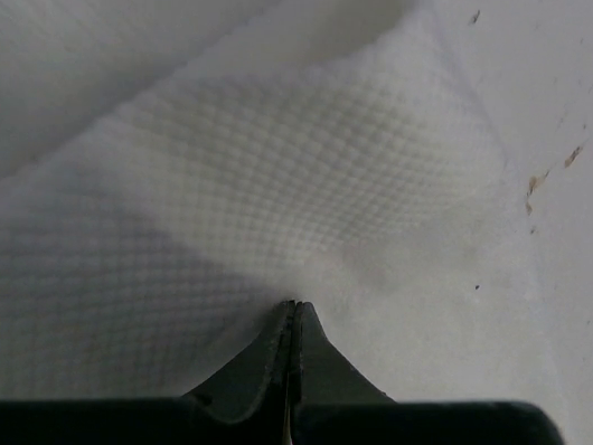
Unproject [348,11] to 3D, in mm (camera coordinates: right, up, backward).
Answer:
(17, 68, -141)

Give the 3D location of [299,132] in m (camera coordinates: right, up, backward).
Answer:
(0.001, 0.026, -0.127)

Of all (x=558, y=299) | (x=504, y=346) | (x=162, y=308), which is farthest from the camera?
(x=558, y=299)

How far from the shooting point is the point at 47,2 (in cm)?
10.6

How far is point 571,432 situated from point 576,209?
202 mm

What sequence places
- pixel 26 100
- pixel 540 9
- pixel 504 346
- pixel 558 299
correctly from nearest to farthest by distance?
pixel 26 100 < pixel 540 9 < pixel 504 346 < pixel 558 299

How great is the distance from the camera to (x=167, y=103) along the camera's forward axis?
114 mm

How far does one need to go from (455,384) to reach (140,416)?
0.221m

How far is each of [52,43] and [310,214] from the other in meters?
0.084

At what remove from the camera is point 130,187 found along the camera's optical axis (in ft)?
0.384

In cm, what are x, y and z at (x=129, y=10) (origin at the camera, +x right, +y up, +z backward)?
(-4.2, 5.4, -11.4)

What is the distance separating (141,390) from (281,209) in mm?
72

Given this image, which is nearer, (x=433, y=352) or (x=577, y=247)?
(x=433, y=352)

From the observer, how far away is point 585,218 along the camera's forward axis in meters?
0.249

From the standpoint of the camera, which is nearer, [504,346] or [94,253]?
[94,253]

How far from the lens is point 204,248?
5.21 inches

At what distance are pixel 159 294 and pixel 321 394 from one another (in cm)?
7.1

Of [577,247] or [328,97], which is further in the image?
[577,247]

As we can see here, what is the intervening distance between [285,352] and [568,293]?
0.241 metres

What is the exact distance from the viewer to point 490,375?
0.233 meters

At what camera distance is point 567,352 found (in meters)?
0.286

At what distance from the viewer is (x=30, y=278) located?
11.1 cm

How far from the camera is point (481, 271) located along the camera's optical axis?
20.8 centimetres
